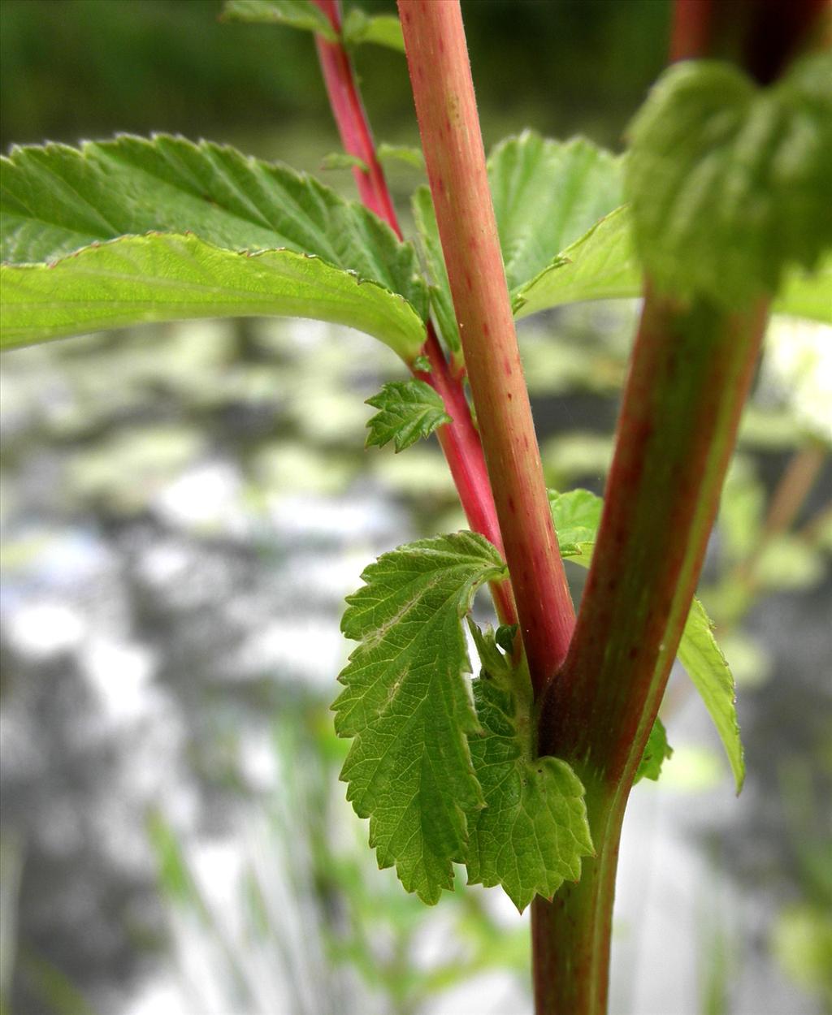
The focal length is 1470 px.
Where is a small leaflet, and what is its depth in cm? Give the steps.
Location: (414, 706)
Opposite edges: (411, 891), (421, 541)
Span in the image = √((421 - 411)² + (891 - 541)²) = 350 px
Physical span ≈ 2.4 cm
Depth = focal length · physical span / span in the image = 1470 · 2.4 / 350 = 10.1 cm
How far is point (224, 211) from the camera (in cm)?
11.9
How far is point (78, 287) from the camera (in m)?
0.101
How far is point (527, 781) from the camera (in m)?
0.096
